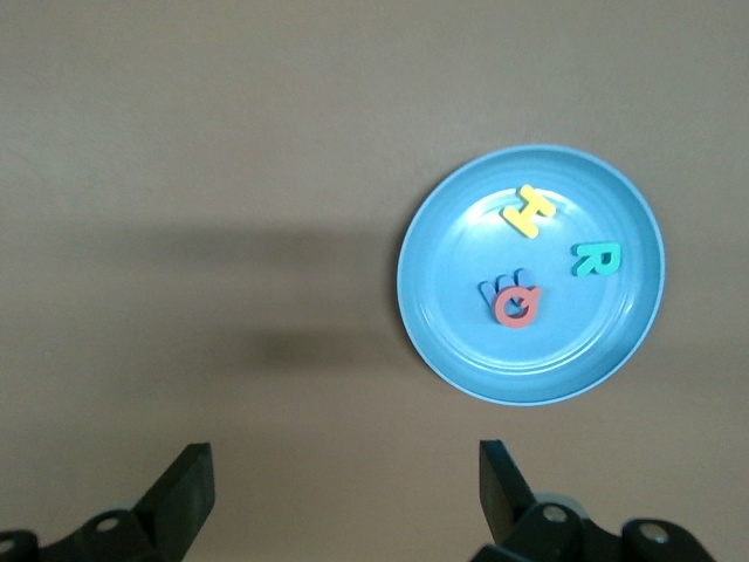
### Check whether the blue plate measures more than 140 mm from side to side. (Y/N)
Y

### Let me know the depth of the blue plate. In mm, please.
That's 356 mm.

